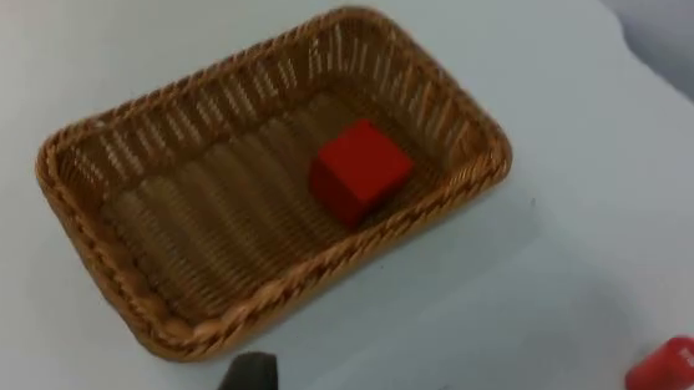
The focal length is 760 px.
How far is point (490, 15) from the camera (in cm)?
70.2
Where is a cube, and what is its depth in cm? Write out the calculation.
Pixel: (360, 170)
Edges: (321, 202), (391, 141)
Apparent size = √((391 − 321)² + (202 − 141)²) = 93 px
Real size ≈ 6.7 cm
Depth = focal length × real size ÷ apparent size = 760 × 6.7 ÷ 93 = 54.8 cm
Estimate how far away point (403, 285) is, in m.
0.541
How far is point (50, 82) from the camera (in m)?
0.620
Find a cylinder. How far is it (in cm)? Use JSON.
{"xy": [662, 371], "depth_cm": 46.7}
